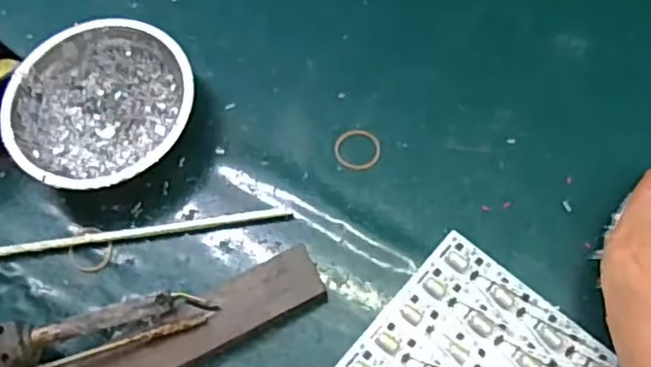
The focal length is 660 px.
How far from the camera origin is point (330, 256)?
0.422 meters

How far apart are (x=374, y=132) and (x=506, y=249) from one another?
0.119 meters

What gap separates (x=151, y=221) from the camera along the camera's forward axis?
444mm

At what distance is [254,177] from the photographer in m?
0.449

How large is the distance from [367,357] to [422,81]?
19.7 cm

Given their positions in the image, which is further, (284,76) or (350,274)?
(284,76)

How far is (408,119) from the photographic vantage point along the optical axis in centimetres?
45.7

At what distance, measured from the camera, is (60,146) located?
459mm

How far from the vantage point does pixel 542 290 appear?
411 millimetres

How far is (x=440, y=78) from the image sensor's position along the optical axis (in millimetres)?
468

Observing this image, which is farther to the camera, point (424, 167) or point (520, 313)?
point (424, 167)

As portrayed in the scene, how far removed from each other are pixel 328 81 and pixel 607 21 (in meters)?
0.209

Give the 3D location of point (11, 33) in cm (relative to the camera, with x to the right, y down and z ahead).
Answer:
(-24.4, -11.6, 50.7)

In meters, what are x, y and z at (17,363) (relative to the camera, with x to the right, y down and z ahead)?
(-0.177, 0.103, 0.376)

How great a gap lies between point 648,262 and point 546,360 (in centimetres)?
8.3

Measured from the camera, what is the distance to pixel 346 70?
0.475m

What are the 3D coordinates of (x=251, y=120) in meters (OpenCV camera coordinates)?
(-0.053, -0.045, 0.468)

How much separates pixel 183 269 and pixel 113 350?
0.067m

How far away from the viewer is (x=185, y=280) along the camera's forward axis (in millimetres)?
428

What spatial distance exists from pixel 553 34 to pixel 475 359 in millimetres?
242
